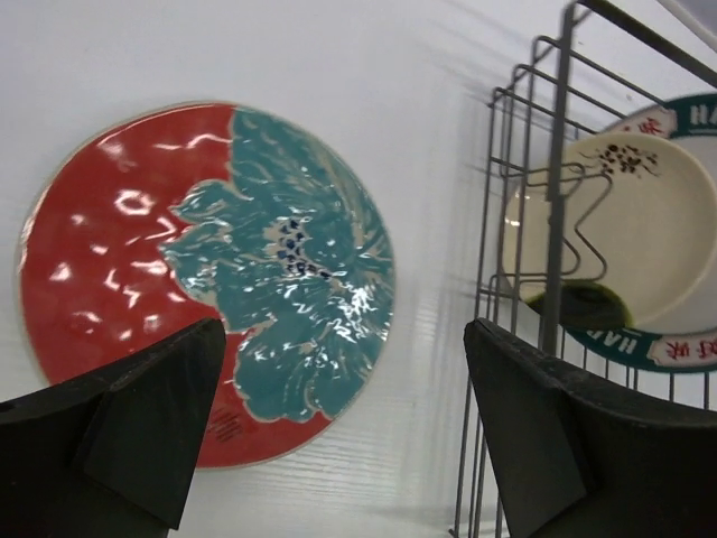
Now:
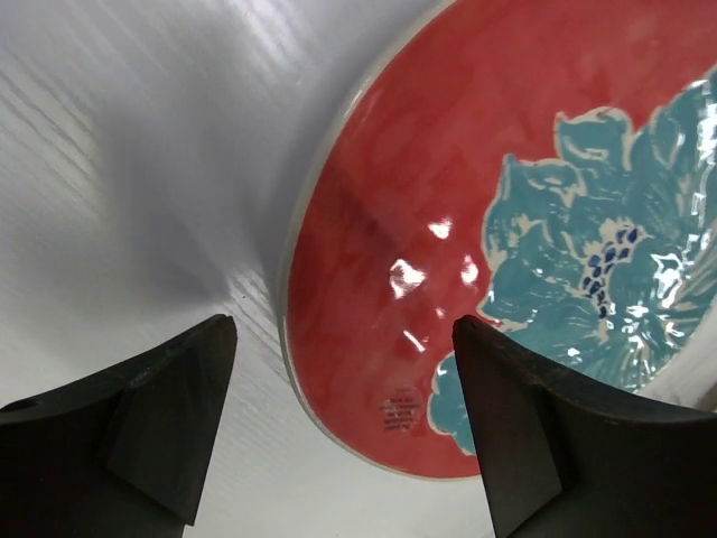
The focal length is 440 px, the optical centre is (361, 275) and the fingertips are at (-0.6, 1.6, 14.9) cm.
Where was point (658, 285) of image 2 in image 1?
[342, 236]
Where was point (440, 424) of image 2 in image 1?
[267, 415]
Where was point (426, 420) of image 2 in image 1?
[253, 419]
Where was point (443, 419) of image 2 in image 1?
[267, 411]
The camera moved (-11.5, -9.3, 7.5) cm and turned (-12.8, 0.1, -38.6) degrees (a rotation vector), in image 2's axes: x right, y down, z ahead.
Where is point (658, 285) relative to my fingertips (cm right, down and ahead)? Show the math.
Same point in image 1: (342, 236)
Lens distortion: small
Without the rotation = (342, 236) rotated by (12.8, -0.1, 38.6) degrees = (403, 137)
Shift in x = 403 - 658 = -255 px
Pixels from centre = 403 - 361 = 42 px
Depth = (focal length × move right - pixels from centre × move ahead) / shift = (440 × (-11.5) - 42 × 7.5) / (-255) = (-5060 - 315) / (-255) = -5375 / (-255) = 21.1 cm
Right of the camera ≈ 14.4 cm
Down from the camera ≈ 0.5 cm
From the fingertips = (right, down, depth) - fingertips = (14.4, 0.5, 21.1) - (-0.6, 1.6, 14.9) = (15.0, -1.1, 6.2) cm
Would the fingertips close on that exact spot? no
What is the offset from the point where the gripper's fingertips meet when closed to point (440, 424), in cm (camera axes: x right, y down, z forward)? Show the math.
Same point in image 1: (267, 415)
Lens distortion: small
Without the rotation = (267, 415) rotated by (12.8, -0.1, 38.6) degrees = (235, 234)
Shift in x = 235 - 440 = -205 px
Pixels from centre = 235 - 361 = -126 px
Depth = (focal length × move right - pixels from centre × move ahead) / shift = (440 × (-11.5) - (-126) × 7.5) / (-205) = (-5060 - (-945)) / (-205) = -4115 / (-205) = 20.1 cm
Right of the camera = (x - centre x) × depth / focal length = (440 - 361) × 20.1 / 440 = 3.6 cm
Down from the camera = (y - centre y) × depth / focal length = (424 - 275) × 20.1 / 440 = 6.8 cm
From the fingertips = (right, down, depth) - fingertips = (3.6, 6.8, 20.1) - (-0.6, 1.6, 14.9) = (4.2, 5.2, 5.2) cm
Would the fingertips close on that exact spot? no
